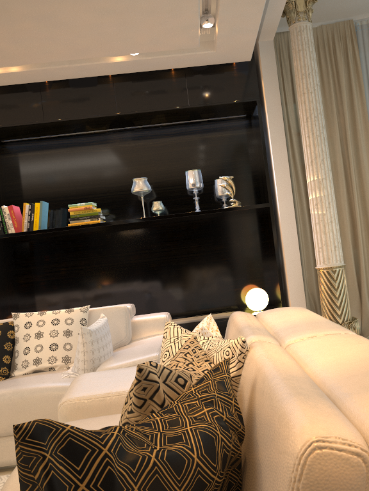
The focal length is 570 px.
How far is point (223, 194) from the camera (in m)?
5.261
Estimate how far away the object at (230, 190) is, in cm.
509.2
